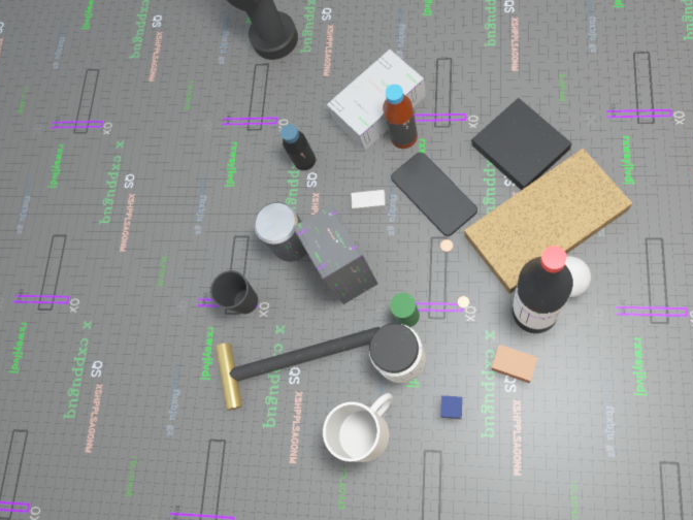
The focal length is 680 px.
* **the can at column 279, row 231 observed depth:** 112.2 cm
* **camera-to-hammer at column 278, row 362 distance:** 114.5 cm
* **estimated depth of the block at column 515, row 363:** 106.4 cm
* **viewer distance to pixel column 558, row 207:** 112.4 cm
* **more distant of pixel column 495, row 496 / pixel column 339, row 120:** Pixel column 339, row 120
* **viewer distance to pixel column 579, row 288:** 106.0 cm
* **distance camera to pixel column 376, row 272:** 118.6 cm
